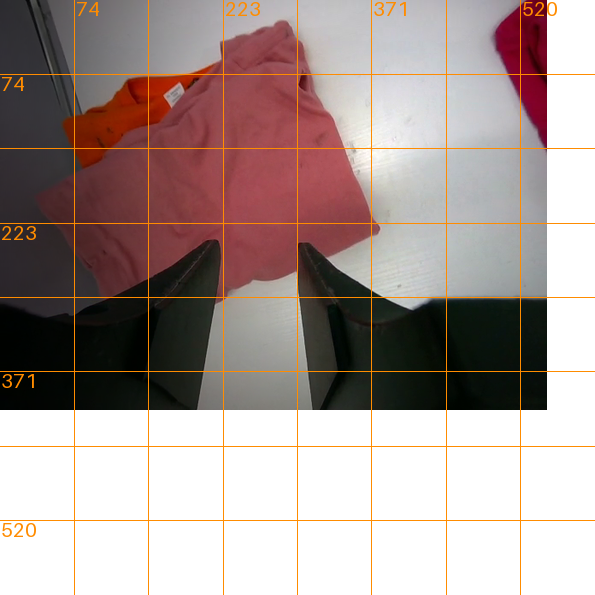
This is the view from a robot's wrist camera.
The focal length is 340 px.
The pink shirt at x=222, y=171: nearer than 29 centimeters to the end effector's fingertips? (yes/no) Yes.
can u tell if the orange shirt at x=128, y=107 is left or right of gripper left
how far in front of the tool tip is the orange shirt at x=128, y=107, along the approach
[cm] 22.9
